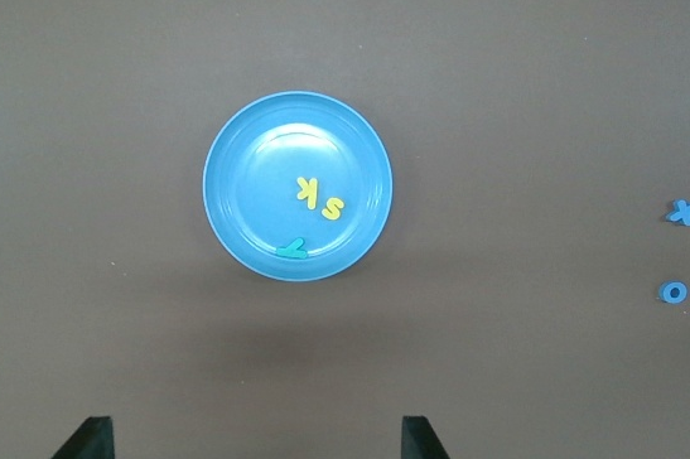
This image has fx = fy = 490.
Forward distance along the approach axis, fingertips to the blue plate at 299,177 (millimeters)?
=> 369
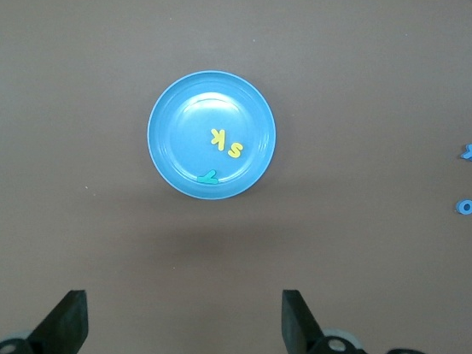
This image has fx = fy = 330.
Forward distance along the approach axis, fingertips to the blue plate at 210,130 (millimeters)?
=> 369
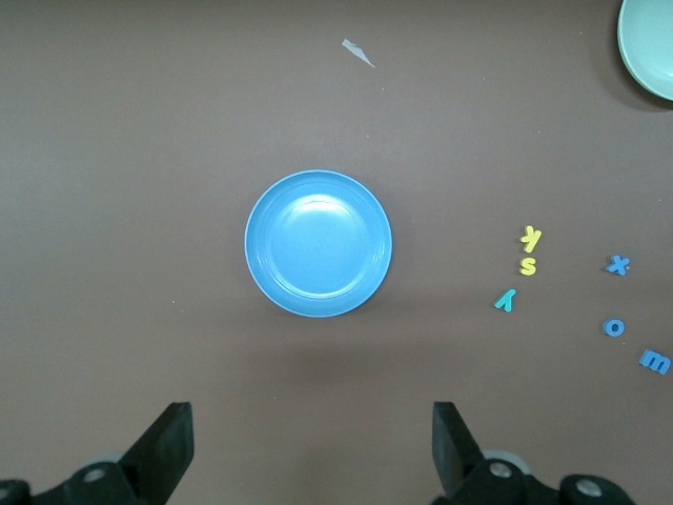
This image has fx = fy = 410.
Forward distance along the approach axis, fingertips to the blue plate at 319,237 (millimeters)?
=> 402
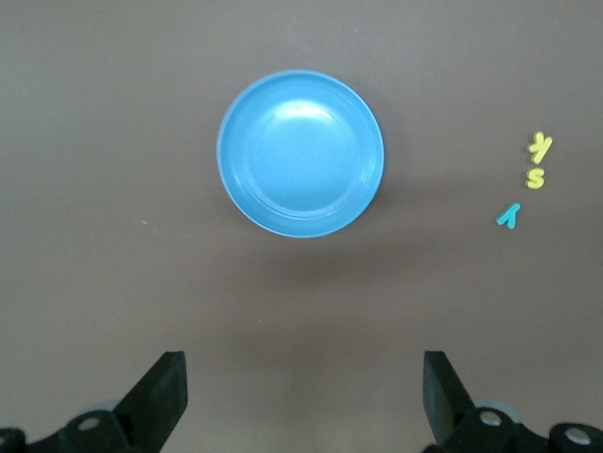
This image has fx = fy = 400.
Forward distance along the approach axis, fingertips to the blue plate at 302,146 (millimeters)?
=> 338
